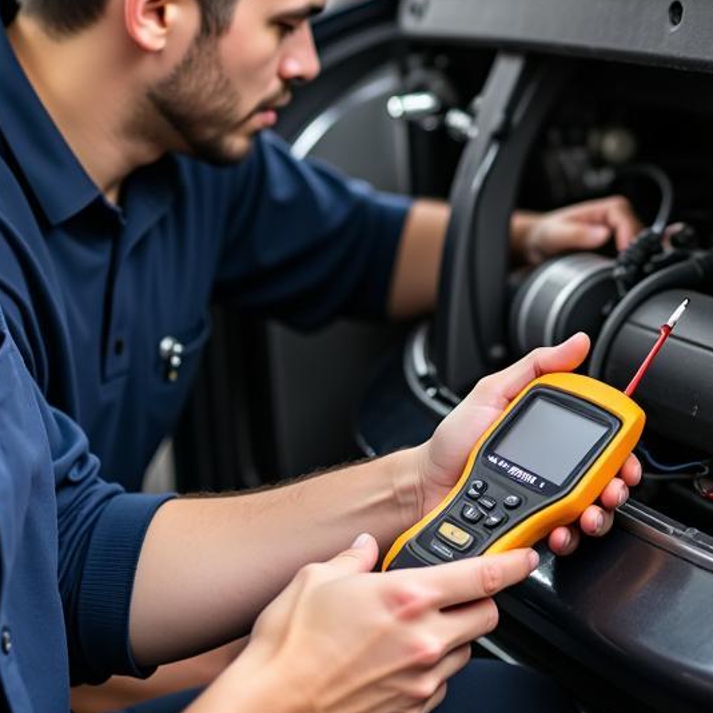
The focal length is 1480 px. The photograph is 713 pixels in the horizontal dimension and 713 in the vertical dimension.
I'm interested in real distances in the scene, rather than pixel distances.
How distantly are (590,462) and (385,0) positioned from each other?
78 cm

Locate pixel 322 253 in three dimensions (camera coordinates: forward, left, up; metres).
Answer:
(1.57, 0.04, 0.11)

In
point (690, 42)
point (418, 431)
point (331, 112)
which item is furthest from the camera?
point (331, 112)

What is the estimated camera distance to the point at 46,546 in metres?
0.96

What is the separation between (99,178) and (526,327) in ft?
1.40

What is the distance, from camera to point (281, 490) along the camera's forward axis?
1.12 m

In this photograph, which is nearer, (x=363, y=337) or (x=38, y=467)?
(x=38, y=467)

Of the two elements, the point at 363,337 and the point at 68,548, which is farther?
the point at 363,337

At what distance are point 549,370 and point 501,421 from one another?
0.06 meters

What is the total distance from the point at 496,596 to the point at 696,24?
45 centimetres

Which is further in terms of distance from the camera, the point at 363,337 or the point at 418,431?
the point at 363,337

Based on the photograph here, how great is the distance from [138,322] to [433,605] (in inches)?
25.1

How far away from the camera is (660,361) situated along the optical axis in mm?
1091

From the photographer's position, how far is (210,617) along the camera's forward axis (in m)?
1.07

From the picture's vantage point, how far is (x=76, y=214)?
1.36 metres

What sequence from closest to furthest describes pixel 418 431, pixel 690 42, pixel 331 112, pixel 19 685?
pixel 19 685 → pixel 690 42 → pixel 418 431 → pixel 331 112

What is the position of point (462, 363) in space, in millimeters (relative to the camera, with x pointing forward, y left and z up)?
(1355, -97, -7)

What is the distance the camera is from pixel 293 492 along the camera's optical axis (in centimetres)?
111

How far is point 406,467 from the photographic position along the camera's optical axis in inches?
43.0

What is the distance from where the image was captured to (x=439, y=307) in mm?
1384

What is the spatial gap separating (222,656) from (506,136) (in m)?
0.56

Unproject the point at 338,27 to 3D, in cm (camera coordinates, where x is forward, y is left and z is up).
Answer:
(162, 2, 36)

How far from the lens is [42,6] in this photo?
1.37m
